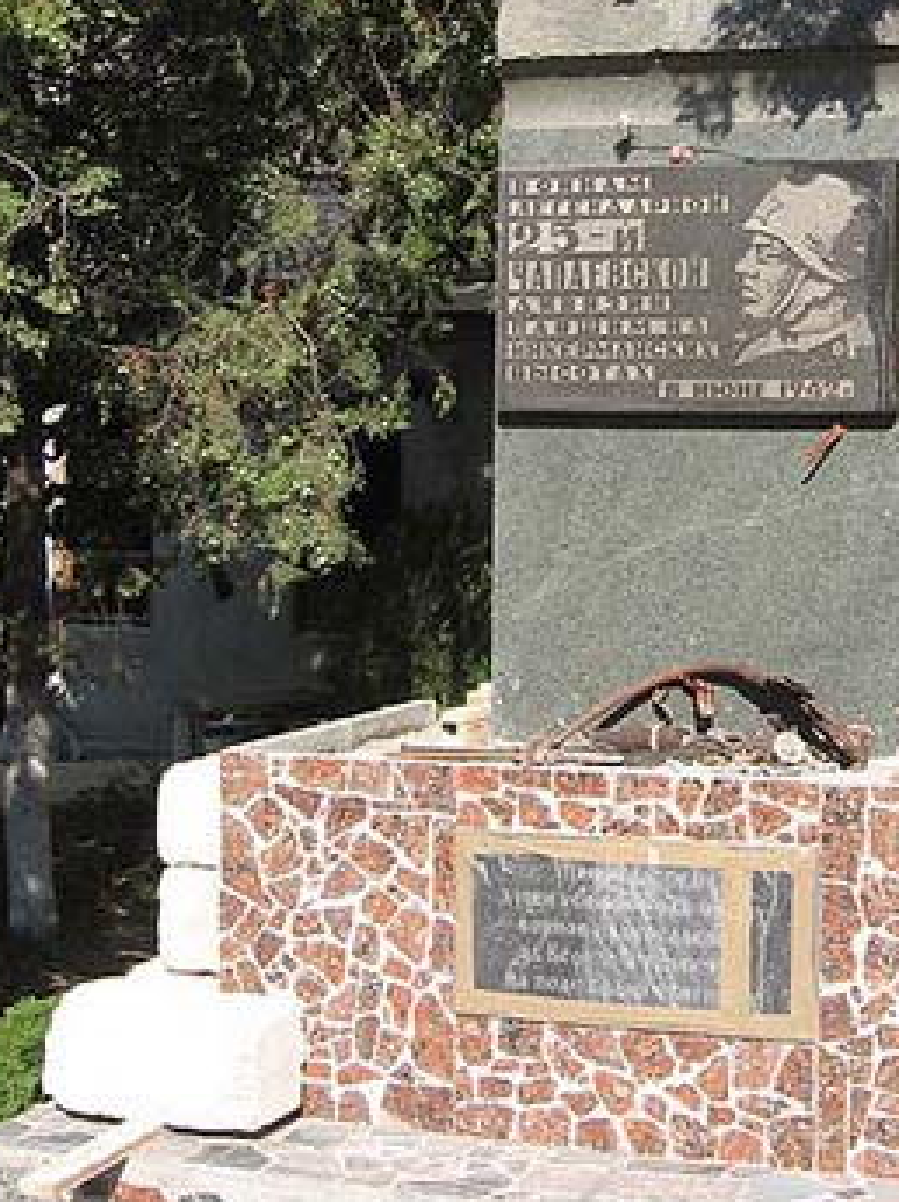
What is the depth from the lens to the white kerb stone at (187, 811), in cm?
691.0
